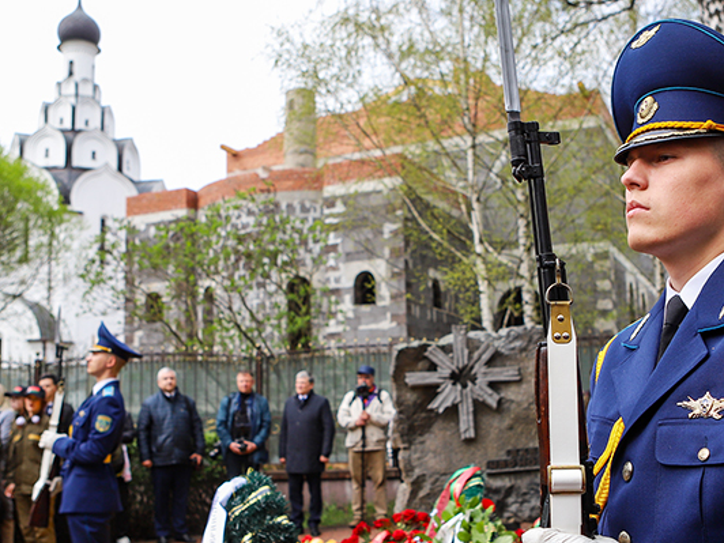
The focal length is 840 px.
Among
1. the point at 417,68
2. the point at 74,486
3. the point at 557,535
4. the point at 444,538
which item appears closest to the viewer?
the point at 557,535

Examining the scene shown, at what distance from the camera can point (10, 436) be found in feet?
31.4

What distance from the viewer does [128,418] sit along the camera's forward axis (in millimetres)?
10623

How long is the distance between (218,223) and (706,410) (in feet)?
58.2

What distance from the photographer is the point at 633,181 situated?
166cm

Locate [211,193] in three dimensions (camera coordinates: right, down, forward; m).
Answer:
(-4.66, -2.41, 26.66)

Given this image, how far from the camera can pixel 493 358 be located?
7.93m

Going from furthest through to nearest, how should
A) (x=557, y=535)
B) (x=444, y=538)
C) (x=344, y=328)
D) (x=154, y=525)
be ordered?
1. (x=344, y=328)
2. (x=154, y=525)
3. (x=444, y=538)
4. (x=557, y=535)

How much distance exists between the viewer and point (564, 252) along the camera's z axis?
17759 millimetres

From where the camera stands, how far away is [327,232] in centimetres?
2043

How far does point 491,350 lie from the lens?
26.0ft

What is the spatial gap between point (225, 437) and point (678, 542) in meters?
9.97

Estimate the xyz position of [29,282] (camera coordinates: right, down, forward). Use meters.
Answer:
(-11.21, 0.38, 29.17)

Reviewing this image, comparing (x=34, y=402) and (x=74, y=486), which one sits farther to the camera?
(x=34, y=402)

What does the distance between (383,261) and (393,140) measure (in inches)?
257

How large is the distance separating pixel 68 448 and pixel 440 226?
520 inches

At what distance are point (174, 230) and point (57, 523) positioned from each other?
34.7 ft

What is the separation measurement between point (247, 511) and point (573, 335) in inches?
104

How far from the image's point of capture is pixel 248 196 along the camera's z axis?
20.8 m

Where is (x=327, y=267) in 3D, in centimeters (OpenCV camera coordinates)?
(-95, -11, 2353)

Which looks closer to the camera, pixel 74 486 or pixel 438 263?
pixel 74 486

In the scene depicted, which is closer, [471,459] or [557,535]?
[557,535]

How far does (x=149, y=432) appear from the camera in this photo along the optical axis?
1085cm
